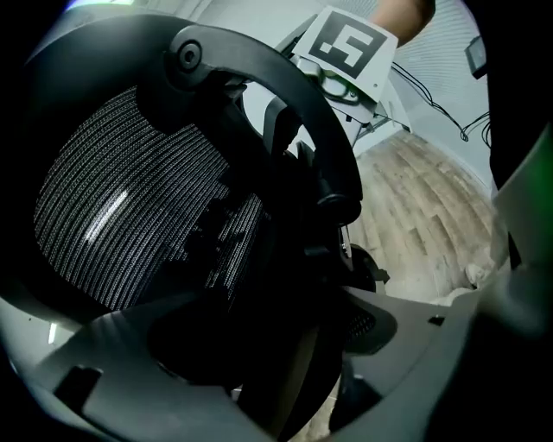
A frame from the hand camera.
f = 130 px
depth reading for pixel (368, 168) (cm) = 137
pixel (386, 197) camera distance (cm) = 101
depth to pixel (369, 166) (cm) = 138
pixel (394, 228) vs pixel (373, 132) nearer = pixel (394, 228)
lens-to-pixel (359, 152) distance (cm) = 167
